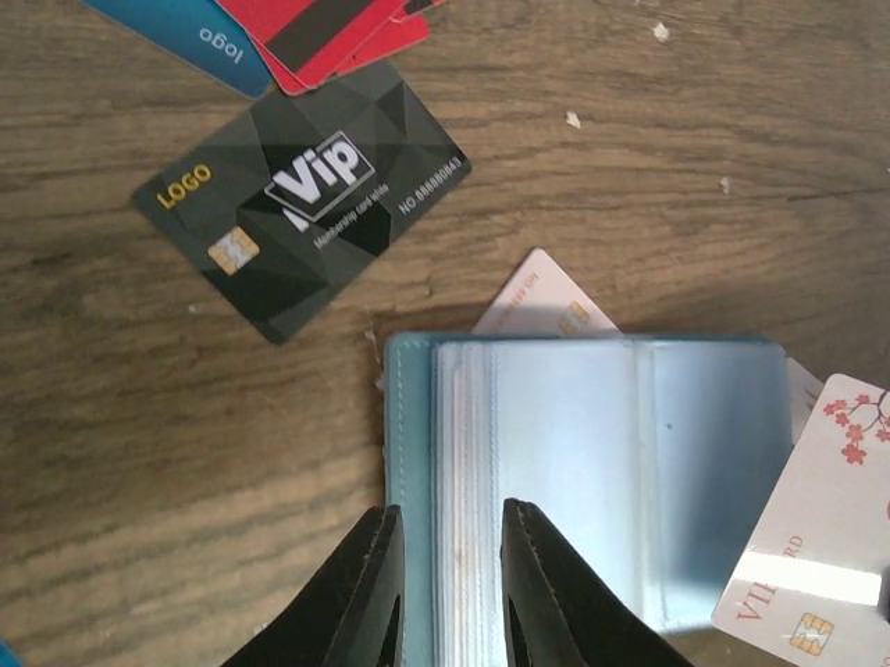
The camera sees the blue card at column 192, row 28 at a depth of fifteen centimetres.
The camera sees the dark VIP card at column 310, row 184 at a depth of sixteen centimetres.
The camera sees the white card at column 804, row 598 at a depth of sixteen centimetres.
